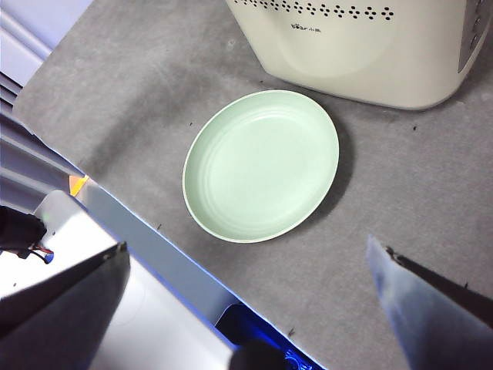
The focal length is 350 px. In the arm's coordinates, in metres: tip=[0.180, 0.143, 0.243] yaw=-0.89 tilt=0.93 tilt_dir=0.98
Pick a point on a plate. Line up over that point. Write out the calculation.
Plate: at (262, 164)
Going straight down, the gripper lands at: (340, 326)
Gap right in the picture ≈ -0.073 m
Gap up in the picture ≈ 0.186 m
Picture right, in the arm's axes = (cos(yaw), sin(yaw)) = (cos(-0.89), sin(-0.89)) = (0.629, -0.777)
Picture up, in the arm's axes = (-sin(yaw), cos(yaw)) = (0.777, 0.629)
Move = gap right · picture right + gap up · picture up = -0.073 · (0.629, -0.777) + 0.186 · (0.777, 0.629) = (0.099, 0.174) m
Target = tip + move = (0.180, 0.143) + (0.099, 0.174) = (0.279, 0.317) m
Length of the move = √(0.099² + 0.174²) = 0.200 m
Lined up to begin with (within 0.02 m)? 0.200 ≥ 0.02, so no
